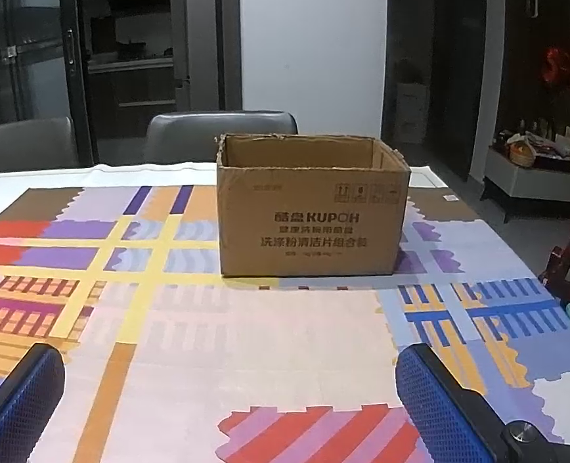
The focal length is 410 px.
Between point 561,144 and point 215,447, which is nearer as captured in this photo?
point 215,447

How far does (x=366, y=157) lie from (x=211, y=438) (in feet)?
1.476

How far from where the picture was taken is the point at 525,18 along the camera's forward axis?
2047mm

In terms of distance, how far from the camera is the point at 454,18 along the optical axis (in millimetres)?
2871

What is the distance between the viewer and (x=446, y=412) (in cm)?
8.0

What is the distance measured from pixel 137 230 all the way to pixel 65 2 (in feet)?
4.705

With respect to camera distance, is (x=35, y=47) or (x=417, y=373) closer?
(x=417, y=373)

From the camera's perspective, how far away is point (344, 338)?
430 mm

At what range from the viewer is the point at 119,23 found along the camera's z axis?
10.737 feet

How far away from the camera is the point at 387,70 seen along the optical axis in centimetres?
155.6

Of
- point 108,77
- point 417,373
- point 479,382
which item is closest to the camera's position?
point 417,373

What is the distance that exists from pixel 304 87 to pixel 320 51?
0.537 ft

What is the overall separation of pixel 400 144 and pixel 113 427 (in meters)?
3.719

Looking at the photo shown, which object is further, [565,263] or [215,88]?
[215,88]

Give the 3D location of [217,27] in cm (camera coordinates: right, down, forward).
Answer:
(-25.6, -84.3, 149.9)

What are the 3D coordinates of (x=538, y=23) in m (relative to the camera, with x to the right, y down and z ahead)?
(1.751, -1.352, 2.047)

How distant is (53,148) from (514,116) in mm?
2711

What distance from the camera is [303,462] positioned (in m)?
0.294

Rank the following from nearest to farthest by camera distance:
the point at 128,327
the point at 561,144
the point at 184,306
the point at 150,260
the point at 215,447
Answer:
the point at 215,447 < the point at 128,327 < the point at 184,306 < the point at 150,260 < the point at 561,144

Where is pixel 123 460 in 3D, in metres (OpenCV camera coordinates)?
(-0.128, 0.192, 0.277)

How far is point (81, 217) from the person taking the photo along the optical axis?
26.01 inches

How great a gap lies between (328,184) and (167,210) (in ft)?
1.137

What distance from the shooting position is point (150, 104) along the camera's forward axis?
11.102 feet
